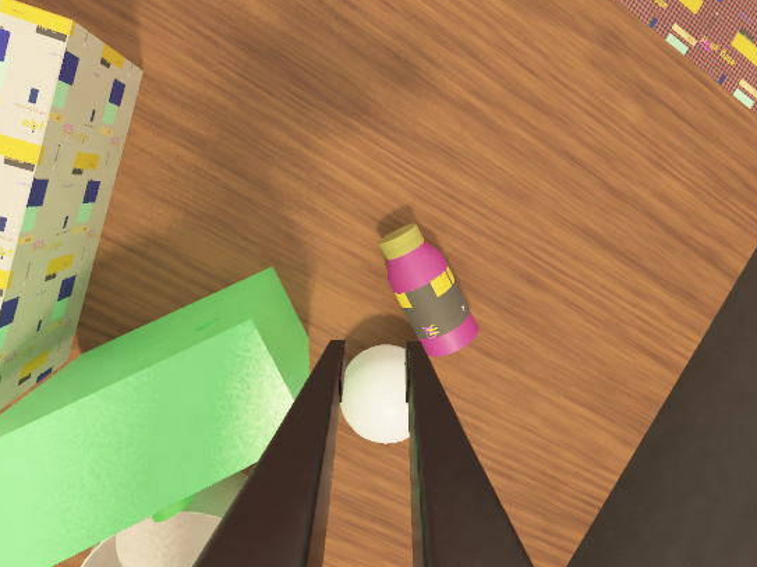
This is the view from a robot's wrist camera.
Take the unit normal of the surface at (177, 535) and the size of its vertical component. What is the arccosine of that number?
0 degrees
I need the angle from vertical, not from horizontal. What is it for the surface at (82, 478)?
90 degrees
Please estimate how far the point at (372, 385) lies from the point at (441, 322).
2.5 inches
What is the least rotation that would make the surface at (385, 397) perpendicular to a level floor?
68 degrees
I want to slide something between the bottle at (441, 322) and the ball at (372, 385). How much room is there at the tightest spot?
0.3 inches
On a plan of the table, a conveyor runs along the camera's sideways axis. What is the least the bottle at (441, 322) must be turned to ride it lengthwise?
62 degrees
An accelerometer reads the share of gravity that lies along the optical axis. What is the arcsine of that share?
76 degrees
